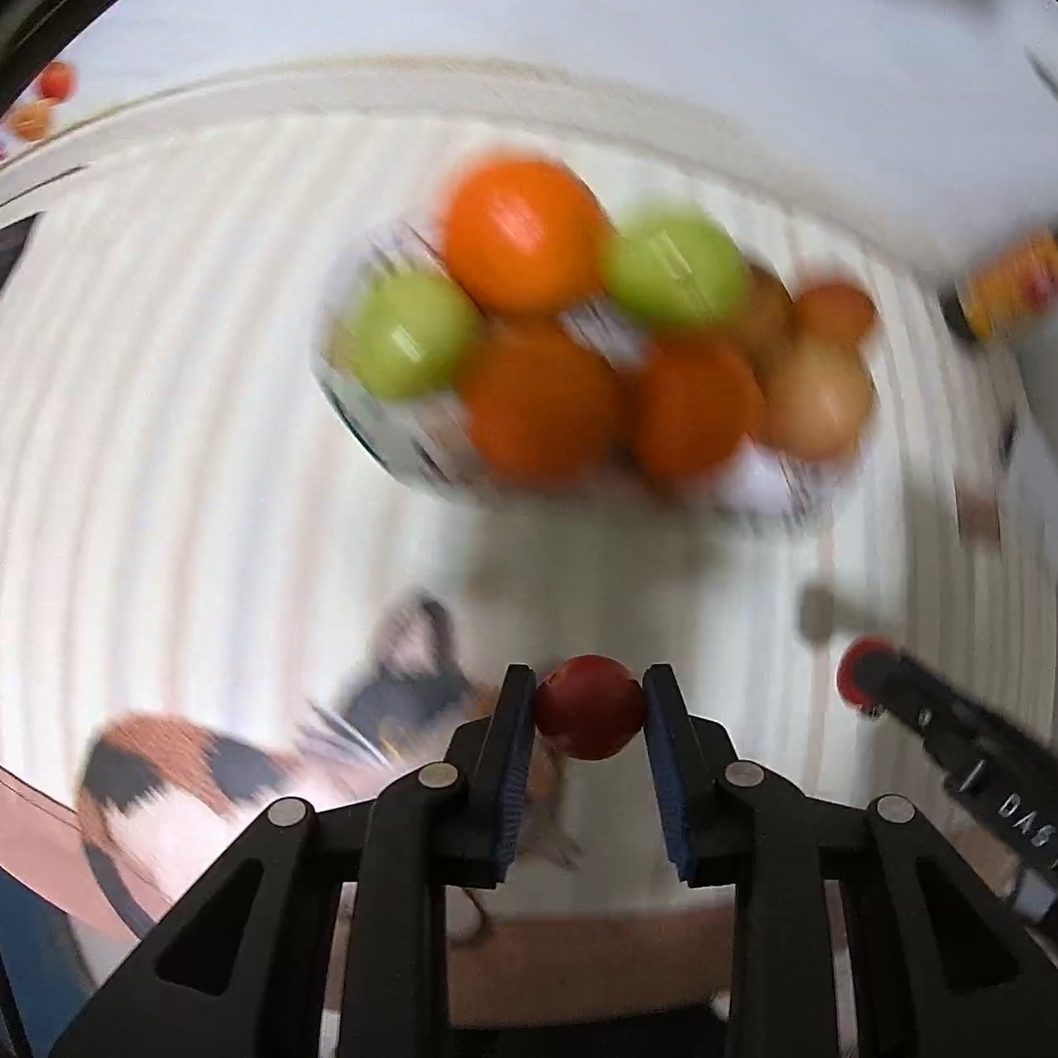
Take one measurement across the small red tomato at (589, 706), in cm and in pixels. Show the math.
Actual size ≈ 2.4 cm
Endpoints: (553, 743), (627, 669)
Size in pixels = √((627 - 553)² + (743 - 669)²) = 105 px
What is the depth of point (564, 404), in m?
0.166
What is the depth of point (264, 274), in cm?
20.0
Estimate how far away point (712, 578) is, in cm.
23.6
